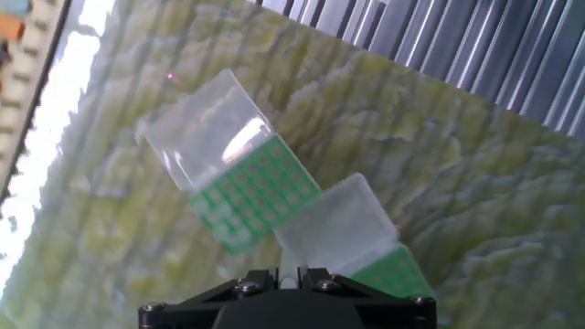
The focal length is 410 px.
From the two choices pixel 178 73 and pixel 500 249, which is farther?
pixel 500 249

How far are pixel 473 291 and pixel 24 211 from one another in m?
0.655

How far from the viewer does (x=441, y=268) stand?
608mm

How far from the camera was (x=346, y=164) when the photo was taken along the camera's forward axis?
589 millimetres

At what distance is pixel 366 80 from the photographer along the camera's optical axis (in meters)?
0.578

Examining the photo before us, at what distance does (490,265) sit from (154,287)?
1.607 feet

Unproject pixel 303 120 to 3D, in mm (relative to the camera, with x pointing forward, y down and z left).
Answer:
(580, -57, -11)

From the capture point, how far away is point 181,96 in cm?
57.1

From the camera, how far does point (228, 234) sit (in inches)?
17.73

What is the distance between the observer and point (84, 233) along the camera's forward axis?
586 millimetres

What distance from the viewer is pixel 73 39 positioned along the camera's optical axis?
55.7cm

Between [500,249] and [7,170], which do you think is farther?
[500,249]

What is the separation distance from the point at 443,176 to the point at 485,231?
103mm

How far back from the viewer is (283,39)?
568mm

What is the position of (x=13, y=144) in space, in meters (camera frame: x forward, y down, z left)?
(0.560, -0.022, 0.381)

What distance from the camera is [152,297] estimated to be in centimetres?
59.9

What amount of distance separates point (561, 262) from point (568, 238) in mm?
38

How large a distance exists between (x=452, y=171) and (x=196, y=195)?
36.3 centimetres

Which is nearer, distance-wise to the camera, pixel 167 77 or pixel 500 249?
pixel 167 77

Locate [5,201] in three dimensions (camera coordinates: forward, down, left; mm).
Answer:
(577, 57, 403)

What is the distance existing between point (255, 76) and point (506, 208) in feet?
1.341
